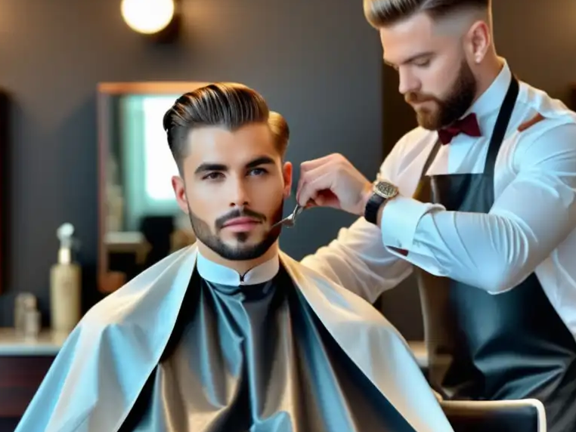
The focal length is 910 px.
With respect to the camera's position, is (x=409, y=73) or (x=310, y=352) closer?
(x=310, y=352)

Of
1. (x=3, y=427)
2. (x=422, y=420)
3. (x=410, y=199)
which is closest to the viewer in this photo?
(x=422, y=420)

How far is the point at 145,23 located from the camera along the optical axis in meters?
2.98

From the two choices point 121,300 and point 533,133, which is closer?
point 121,300

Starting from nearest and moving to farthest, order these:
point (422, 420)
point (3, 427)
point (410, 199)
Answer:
1. point (422, 420)
2. point (410, 199)
3. point (3, 427)

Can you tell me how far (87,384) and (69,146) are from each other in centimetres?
179

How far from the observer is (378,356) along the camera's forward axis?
156 cm

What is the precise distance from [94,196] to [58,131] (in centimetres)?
26

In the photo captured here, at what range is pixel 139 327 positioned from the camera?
1.54 meters

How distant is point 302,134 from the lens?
297 cm

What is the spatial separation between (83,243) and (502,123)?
172cm

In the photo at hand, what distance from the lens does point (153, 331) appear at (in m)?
1.54

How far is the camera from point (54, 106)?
10.3 ft

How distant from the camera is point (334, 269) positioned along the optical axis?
200cm

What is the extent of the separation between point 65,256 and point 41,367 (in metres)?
0.39

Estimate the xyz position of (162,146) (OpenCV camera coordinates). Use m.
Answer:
(-0.42, -0.23, 3.05)

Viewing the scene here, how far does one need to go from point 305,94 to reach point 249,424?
5.49 ft

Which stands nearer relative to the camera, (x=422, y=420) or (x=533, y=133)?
(x=422, y=420)

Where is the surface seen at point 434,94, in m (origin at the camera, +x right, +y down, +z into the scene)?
(0.30, -0.25, 1.88)

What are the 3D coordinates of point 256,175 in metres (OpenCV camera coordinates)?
(-0.06, -0.07, 1.61)

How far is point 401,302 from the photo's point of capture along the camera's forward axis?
3.10 m

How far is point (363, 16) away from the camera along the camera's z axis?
2937 mm

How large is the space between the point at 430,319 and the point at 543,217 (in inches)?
14.7
